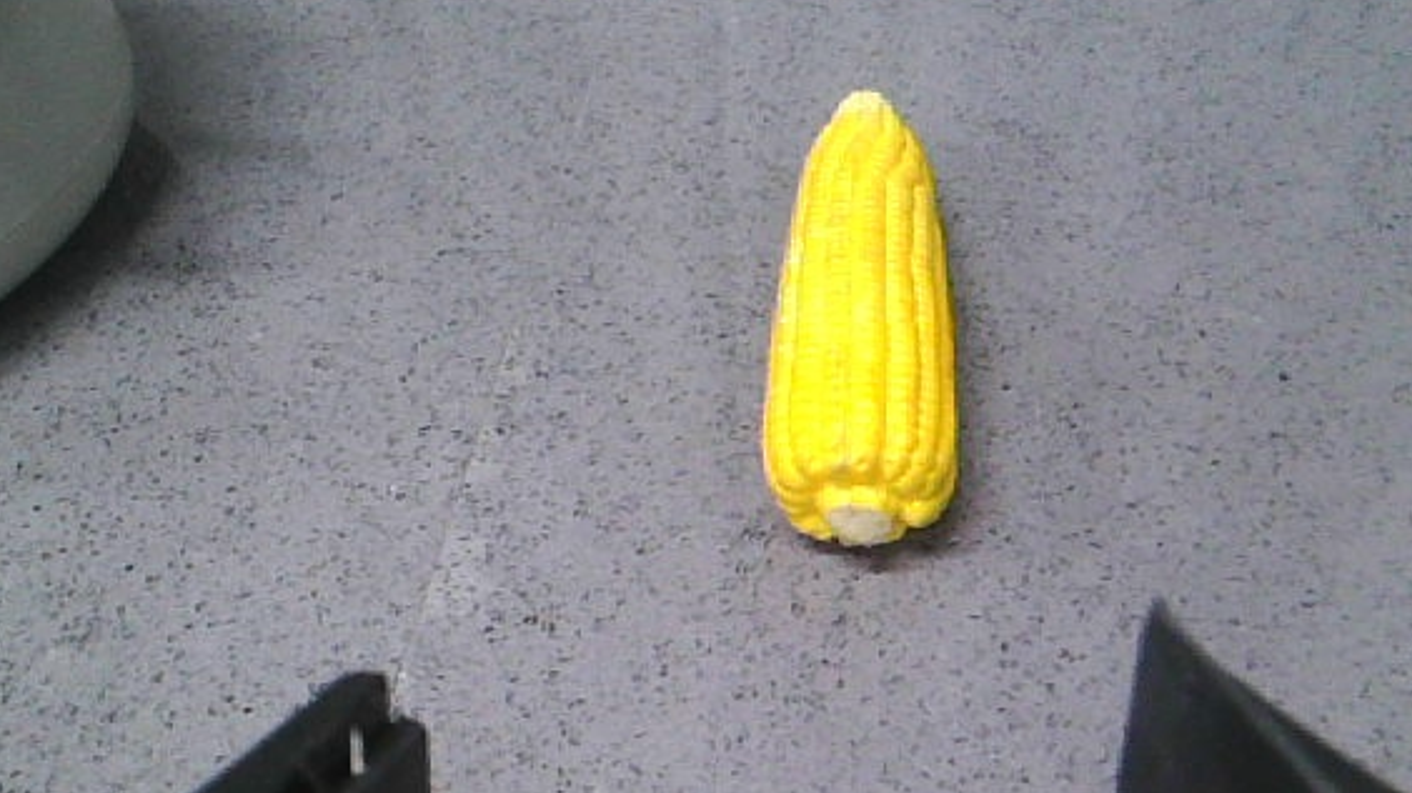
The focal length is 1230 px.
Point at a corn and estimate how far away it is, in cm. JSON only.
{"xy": [859, 416], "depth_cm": 30.7}
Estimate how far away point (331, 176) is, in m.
0.443
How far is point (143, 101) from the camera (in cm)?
47.3
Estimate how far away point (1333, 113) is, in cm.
46.5
